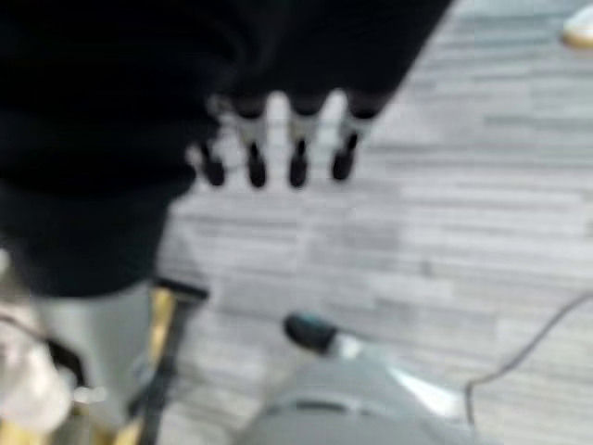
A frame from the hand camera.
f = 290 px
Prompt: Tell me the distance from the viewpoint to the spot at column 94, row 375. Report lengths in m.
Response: Roughly 0.199m from the viewpoint.

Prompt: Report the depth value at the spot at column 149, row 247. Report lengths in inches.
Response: 4.1in.

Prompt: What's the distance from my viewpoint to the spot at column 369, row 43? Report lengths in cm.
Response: Close to 8.8cm.

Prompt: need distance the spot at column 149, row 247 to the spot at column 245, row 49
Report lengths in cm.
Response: approx 7.1cm

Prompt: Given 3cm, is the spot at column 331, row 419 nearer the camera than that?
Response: no

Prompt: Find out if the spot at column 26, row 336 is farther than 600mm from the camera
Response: no

